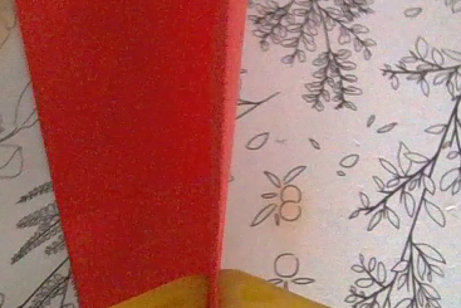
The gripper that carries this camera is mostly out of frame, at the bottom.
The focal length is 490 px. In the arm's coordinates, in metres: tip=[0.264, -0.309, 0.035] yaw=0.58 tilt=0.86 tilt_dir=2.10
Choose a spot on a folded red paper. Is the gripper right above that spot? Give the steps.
Folded red paper: pixel (137, 66)
Spot straight below the gripper: (208, 300)
Gap right in the image ≈ -0.018 m
Gap up in the image ≈ 0.056 m
Image right, in the arm's axes = (cos(yaw), sin(yaw)) = (cos(0.58), sin(0.58)) = (0.836, 0.548)
Image up, in the arm's axes = (-sin(yaw), cos(yaw)) = (-0.548, 0.836)
Move = gap right · image right + gap up · image up = -0.018 · (0.836, 0.548) + 0.056 · (-0.548, 0.836) = (-0.046, 0.037) m
Goal = tip + move = (0.264, -0.309) + (-0.046, 0.037) = (0.218, -0.272) m
Length of the move = √((-0.046)² + 0.037²) = 0.059 m
Lined up (within 0.02 m)? 0.059 ≥ 0.02, so no
